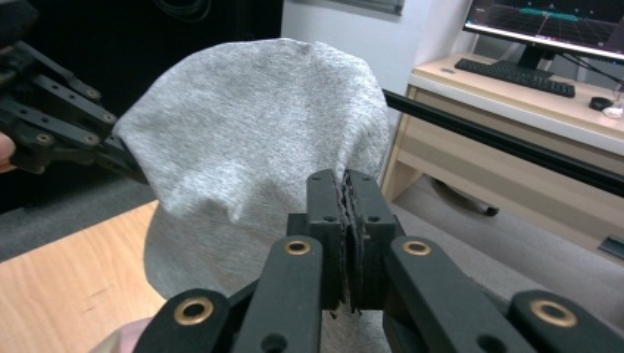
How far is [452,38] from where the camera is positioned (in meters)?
1.413

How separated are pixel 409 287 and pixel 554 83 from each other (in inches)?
61.53

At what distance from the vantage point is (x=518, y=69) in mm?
1346

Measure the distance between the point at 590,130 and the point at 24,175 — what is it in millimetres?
2076

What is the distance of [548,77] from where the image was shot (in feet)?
4.325

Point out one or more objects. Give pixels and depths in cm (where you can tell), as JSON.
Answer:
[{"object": "monitor", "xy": [559, 22], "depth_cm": 121.5}, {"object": "cloth", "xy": [252, 147]}]

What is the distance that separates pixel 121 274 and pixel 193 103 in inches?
17.19

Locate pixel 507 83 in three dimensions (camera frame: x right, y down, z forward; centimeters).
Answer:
(74.4, -35.4, 120.7)

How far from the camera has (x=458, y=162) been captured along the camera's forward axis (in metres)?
1.283

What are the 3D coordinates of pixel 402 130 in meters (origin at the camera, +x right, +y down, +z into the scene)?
(0.396, -0.200, 1.390)

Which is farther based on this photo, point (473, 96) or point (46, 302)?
point (473, 96)

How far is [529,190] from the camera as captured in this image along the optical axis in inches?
45.12

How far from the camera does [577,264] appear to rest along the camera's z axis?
1.460 m

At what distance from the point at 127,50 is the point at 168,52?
0.680 feet

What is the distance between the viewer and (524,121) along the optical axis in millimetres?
1048

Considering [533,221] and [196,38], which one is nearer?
[533,221]

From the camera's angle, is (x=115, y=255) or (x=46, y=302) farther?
(x=115, y=255)

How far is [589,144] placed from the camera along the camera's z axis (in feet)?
3.148
